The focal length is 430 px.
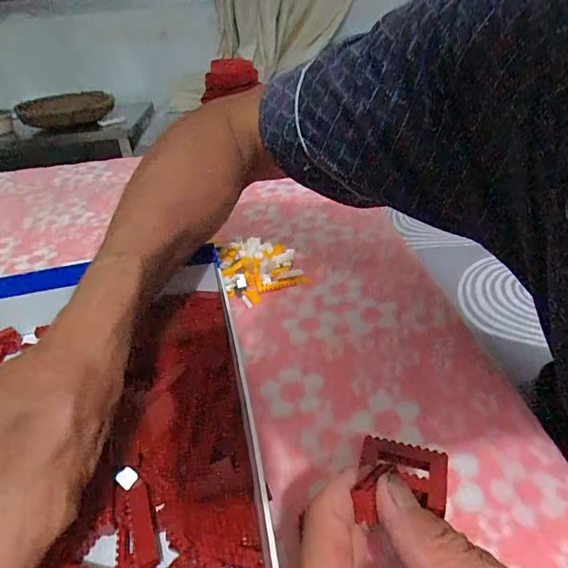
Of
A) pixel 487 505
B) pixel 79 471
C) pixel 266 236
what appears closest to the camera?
pixel 79 471

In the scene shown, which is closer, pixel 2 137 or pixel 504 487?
pixel 504 487

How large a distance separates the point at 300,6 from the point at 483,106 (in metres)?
0.130

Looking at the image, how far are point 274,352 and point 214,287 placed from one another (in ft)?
0.303

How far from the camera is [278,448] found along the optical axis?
26.5 centimetres

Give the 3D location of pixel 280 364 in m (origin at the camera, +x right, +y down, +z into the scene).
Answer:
(-0.003, 0.061, 0.323)

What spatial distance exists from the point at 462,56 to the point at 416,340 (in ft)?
0.628

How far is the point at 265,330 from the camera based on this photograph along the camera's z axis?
0.355 metres

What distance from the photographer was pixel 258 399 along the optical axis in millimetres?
295

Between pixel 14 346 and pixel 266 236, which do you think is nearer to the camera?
pixel 14 346

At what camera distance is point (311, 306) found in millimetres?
378

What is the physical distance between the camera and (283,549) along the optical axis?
0.212 m

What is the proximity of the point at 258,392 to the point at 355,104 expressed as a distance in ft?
0.676

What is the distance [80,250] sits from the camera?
50.2 centimetres

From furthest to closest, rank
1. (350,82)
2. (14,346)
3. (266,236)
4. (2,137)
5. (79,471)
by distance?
(2,137), (266,236), (14,346), (350,82), (79,471)

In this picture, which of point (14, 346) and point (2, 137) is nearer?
point (14, 346)

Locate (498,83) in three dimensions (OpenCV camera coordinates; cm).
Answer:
(13.1, -12.2, 26.2)

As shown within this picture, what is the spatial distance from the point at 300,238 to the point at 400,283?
134 millimetres

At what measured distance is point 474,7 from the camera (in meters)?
0.235

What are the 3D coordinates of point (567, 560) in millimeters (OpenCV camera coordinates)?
(133, 130, 201)

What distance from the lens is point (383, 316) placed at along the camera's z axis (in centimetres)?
35.9

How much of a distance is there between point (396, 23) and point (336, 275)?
0.214 meters

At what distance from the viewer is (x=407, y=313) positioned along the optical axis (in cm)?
35.5
